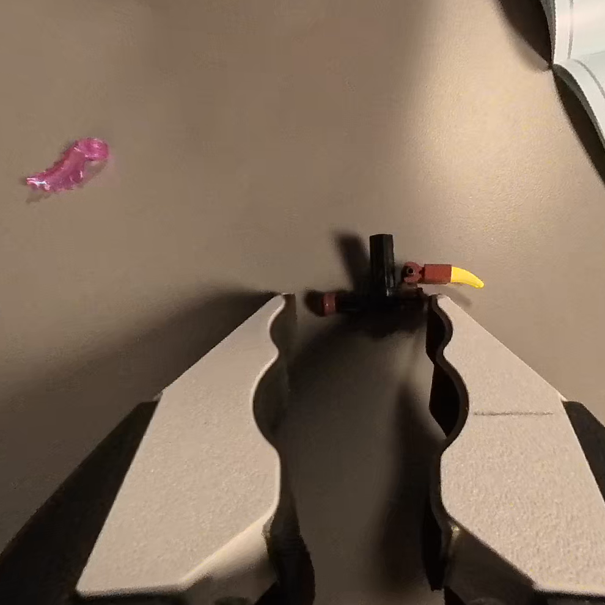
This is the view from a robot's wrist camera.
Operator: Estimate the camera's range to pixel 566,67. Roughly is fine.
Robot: approximately 17 centimeters
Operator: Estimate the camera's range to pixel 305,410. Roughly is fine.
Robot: approximately 14 centimeters
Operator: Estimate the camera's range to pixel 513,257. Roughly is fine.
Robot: approximately 15 centimeters
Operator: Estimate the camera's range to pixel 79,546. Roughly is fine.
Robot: approximately 7 centimeters
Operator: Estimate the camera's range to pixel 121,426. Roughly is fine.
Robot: approximately 9 centimeters
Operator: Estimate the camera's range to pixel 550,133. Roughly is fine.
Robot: approximately 17 centimeters
